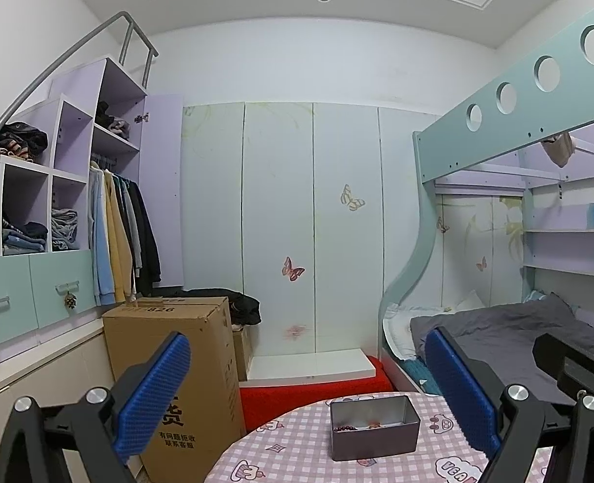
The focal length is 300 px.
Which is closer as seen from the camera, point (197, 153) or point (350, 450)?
point (350, 450)

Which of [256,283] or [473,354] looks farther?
[256,283]

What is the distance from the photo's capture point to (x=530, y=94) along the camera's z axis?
26.20 inches

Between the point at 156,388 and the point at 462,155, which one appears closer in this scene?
the point at 156,388

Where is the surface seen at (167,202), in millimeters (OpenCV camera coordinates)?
(-702, -215, 1525)

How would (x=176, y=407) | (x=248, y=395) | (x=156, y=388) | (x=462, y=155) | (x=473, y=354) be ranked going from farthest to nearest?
(x=248, y=395) → (x=462, y=155) → (x=473, y=354) → (x=176, y=407) → (x=156, y=388)

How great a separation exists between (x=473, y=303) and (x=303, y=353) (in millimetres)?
1080

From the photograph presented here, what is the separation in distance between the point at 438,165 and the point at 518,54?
1.414 metres

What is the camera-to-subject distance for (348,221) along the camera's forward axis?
1642 mm

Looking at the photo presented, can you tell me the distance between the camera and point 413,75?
5.507ft

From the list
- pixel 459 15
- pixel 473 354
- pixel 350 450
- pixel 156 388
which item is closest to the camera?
pixel 156 388

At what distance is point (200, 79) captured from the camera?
1613 millimetres

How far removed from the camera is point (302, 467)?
379 millimetres

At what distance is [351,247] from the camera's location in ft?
5.399

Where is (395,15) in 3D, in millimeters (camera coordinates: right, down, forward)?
(660, -1571, 1572)

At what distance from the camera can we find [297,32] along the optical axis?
1641 mm

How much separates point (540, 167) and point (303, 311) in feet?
5.936

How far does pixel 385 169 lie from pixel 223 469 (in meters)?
1.620

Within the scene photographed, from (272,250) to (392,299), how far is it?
732mm

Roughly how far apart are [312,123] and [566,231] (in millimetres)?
1643

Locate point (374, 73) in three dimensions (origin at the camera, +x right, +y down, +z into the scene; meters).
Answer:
(0.482, -1.070, 1.665)

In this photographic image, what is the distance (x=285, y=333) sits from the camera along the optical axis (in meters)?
1.638

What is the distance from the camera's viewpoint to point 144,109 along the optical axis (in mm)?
1472
